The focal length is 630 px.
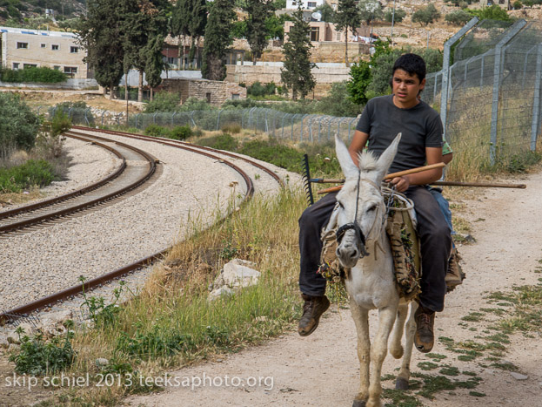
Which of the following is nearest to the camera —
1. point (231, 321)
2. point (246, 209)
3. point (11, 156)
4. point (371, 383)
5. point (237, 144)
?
point (371, 383)

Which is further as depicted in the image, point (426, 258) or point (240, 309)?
point (240, 309)

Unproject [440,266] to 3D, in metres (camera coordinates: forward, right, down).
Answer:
(5.14, 1.39, 0.51)

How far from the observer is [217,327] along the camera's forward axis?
6.90 metres

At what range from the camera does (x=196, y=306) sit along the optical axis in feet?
24.1

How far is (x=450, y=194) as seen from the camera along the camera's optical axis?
48.6 ft

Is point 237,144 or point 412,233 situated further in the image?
point 237,144

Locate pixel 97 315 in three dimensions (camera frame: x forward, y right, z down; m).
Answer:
(7.50, -2.06, 1.32)

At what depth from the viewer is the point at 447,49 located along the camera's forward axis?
15.5 meters

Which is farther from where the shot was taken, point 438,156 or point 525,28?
point 525,28

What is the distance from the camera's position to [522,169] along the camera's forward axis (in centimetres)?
1743

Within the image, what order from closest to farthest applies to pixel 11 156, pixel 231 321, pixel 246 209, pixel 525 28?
pixel 231 321 → pixel 246 209 → pixel 525 28 → pixel 11 156

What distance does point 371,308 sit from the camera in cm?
485

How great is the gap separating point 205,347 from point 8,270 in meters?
5.63

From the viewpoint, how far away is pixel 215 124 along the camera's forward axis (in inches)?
1699

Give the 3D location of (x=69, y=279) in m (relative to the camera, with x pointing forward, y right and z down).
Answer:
(10.45, -3.32, 1.25)

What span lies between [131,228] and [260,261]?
4.77m

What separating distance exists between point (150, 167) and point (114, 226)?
1048 cm

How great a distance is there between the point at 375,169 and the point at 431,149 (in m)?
1.14

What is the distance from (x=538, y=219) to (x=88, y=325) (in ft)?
31.1

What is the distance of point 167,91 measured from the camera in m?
74.8

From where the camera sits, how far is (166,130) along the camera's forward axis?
139 ft

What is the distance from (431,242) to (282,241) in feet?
19.0
